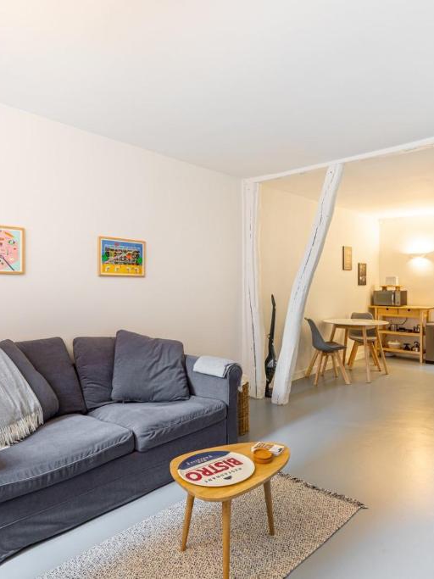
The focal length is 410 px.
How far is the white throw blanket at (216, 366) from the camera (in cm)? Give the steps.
Opposite edges: (192, 370), (235, 362)
Real size ~ 31.6 cm
Apparent size = sqrt((235 - 192)**2 + (370 - 362)**2) = 44 px
Depth = focal length * real size / apparent size = 410 * 31.6 / 44 = 294.5 cm
